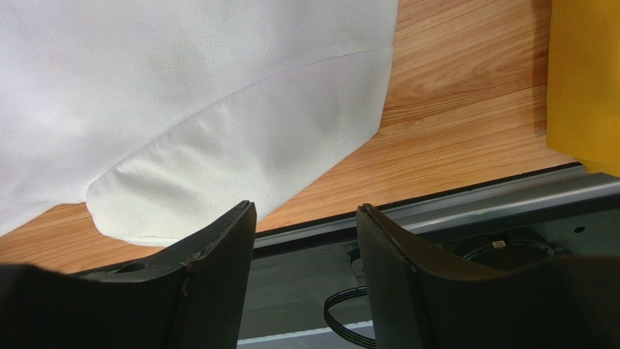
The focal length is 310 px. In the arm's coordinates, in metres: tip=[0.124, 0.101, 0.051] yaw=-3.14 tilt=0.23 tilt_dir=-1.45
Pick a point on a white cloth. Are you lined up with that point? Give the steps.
White cloth: at (186, 104)
Where the gripper would land: (306, 164)
Offset right in the picture ≈ -0.063 m
Offset up in the picture ≈ 0.034 m
Picture right, in the arm's axes = (cos(yaw), sin(yaw)) = (cos(-3.14), sin(-3.14)) = (-1.000, -0.002)
Picture up, in the arm's axes = (-sin(yaw), cos(yaw)) = (0.002, -1.000)
Move = offset right × picture right + offset up × picture up = -0.063 × (-1.000, -0.002) + 0.034 × (0.002, -1.000) = (0.063, -0.034) m
New position = tip + move = (0.124, 0.101) + (0.063, -0.034) = (0.187, 0.067) m
Length of the move = √(0.063² + (-0.034)²) = 0.072 m
Lined up (within 0.02 m)? 0.072 ≥ 0.02, so no
